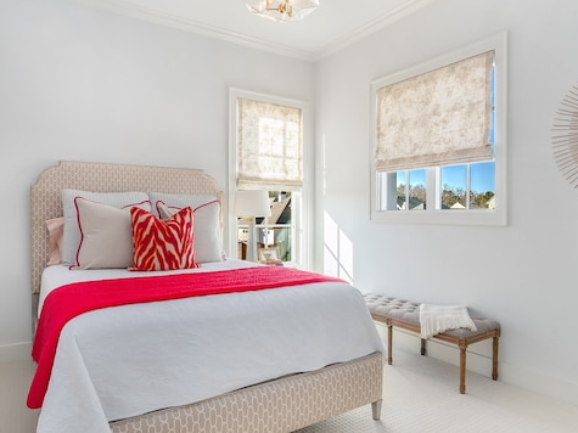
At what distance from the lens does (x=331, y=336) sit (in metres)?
2.11

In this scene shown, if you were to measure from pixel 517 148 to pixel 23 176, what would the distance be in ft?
11.5

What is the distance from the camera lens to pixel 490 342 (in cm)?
299

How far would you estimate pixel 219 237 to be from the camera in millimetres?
3548

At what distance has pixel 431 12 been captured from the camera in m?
3.38

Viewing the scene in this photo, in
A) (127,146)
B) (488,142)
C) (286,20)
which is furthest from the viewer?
(127,146)

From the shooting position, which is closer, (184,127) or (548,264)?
(548,264)

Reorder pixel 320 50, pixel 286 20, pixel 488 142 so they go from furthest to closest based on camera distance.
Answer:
1. pixel 320 50
2. pixel 488 142
3. pixel 286 20

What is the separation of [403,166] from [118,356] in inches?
108

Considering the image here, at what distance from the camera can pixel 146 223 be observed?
2822 mm

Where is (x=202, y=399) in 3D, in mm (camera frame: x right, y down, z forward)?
(-342, 723, 1719)

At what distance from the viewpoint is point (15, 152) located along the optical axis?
3.17m

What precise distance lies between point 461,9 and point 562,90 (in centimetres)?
103

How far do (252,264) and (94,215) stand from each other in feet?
3.66

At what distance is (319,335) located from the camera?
2.06m

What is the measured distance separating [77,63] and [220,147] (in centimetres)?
138

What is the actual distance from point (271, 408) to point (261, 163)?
2.82m

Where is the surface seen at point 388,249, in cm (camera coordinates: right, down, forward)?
(87, 29, 379)

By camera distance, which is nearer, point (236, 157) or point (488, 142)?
point (488, 142)

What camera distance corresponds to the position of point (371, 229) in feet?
13.1

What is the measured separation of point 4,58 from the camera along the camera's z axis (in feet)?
10.2

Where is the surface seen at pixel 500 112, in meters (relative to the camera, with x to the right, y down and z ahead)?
(1.42, -0.70, 2.90)

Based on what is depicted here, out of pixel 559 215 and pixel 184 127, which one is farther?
pixel 184 127
